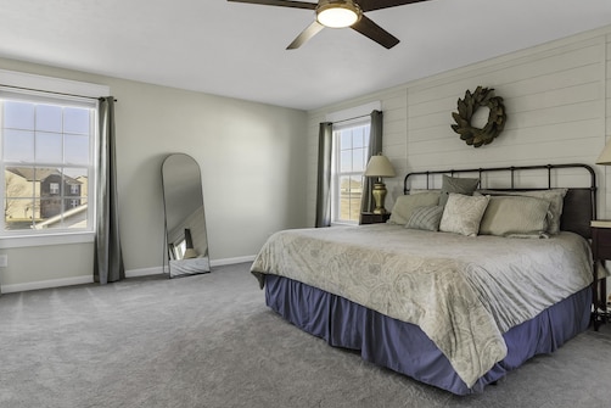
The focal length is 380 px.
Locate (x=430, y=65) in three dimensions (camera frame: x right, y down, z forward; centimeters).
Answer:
(138, -154, 413)

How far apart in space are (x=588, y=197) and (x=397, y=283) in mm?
2227

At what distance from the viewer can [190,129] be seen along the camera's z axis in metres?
5.22

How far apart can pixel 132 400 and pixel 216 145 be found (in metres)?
3.95

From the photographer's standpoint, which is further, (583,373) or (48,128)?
(48,128)

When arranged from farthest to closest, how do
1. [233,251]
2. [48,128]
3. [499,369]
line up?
1. [233,251]
2. [48,128]
3. [499,369]

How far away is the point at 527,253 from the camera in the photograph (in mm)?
2464

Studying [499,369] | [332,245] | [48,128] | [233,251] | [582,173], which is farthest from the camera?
[233,251]

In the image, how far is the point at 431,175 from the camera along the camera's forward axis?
4.55m

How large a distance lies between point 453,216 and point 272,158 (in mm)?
3374

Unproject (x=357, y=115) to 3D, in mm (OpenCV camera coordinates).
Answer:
(754, -1304, 5460)

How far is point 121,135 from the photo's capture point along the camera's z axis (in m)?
4.66

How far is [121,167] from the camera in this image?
468cm

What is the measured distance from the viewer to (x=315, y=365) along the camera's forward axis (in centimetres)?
245

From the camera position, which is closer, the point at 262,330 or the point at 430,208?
the point at 262,330

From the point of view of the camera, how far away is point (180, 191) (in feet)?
16.5

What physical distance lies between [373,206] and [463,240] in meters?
2.17

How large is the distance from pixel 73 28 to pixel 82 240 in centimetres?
242

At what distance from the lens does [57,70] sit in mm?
4235

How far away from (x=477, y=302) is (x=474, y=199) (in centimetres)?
170

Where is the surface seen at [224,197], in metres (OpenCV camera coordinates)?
(-1.21, -0.10, 5.59)

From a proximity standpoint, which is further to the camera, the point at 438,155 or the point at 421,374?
the point at 438,155

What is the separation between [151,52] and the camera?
378cm
